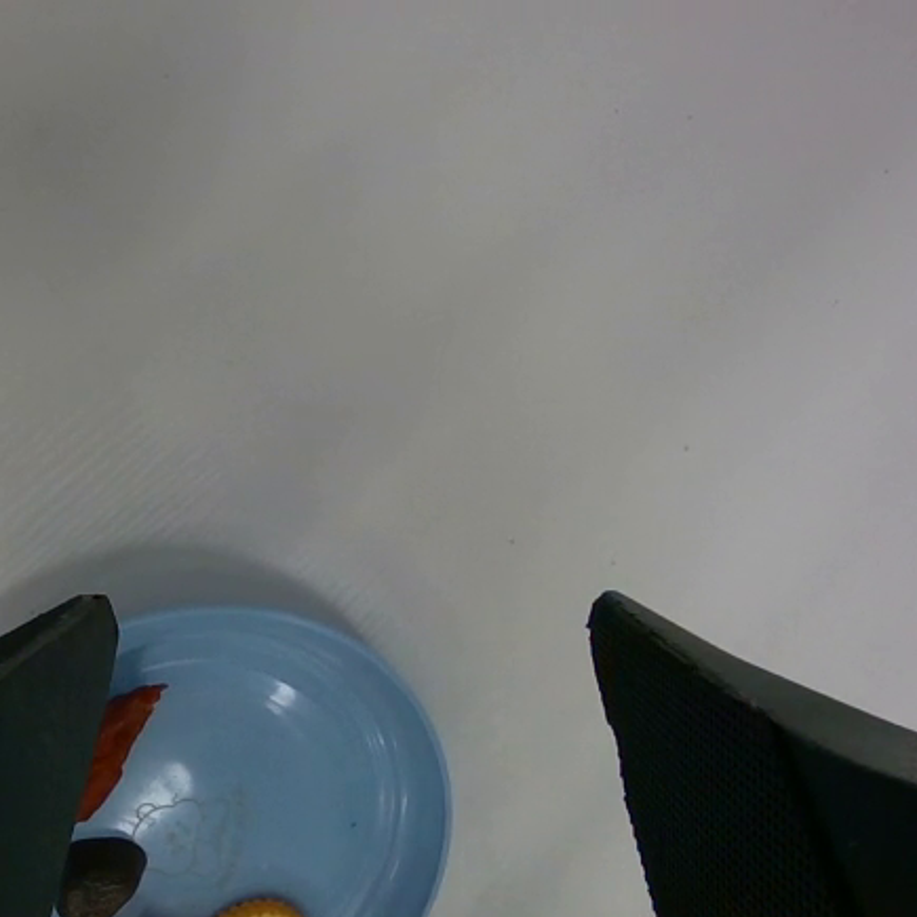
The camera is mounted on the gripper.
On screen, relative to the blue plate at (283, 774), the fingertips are higher.
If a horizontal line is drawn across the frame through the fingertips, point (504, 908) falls below it.
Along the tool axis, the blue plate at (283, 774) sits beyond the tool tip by 0.044 m.
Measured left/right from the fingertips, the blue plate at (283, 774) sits 0.023 m to the left.
